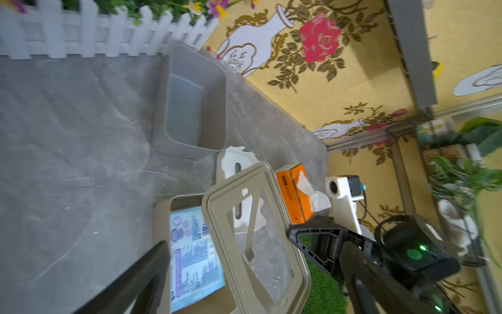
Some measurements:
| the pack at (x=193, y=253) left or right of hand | Left |
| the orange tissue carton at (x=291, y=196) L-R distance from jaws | Right 0.11 m |
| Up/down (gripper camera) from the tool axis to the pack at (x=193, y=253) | Down |
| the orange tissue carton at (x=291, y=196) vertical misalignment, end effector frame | Down 0.25 m |
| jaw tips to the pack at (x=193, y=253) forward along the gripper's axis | 0.13 m |
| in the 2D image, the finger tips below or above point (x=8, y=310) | Above |
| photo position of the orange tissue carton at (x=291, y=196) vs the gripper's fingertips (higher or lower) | Higher |
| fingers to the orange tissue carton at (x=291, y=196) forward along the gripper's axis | 0.34 m |
